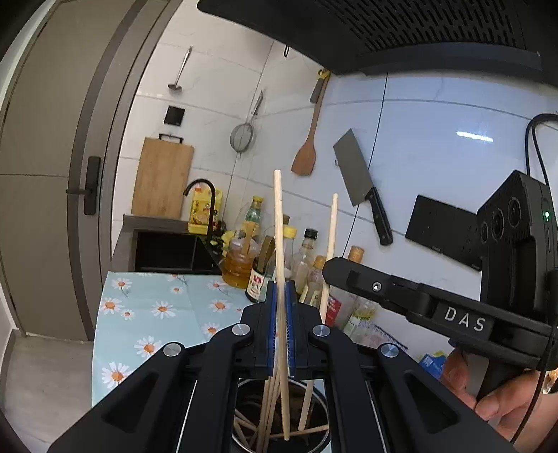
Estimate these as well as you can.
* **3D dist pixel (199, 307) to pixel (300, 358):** 20.1 inches
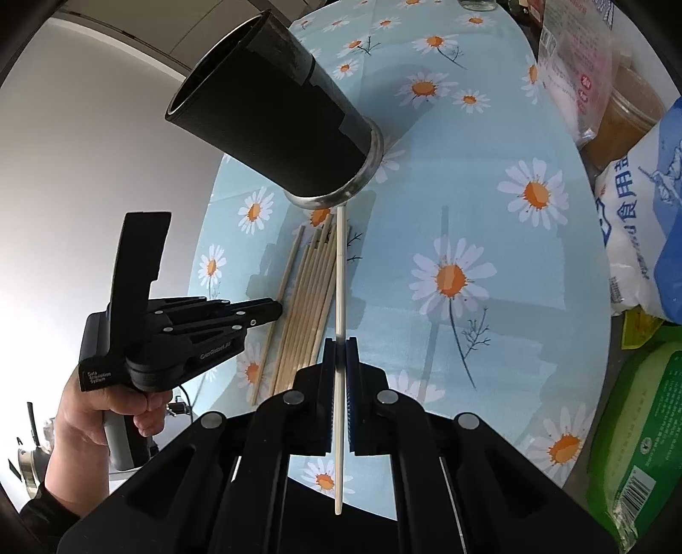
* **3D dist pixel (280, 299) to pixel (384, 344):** 4.4 inches
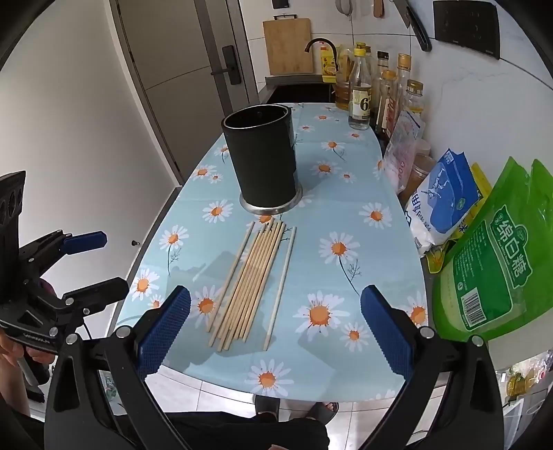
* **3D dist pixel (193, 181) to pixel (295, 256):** 12.6 inches
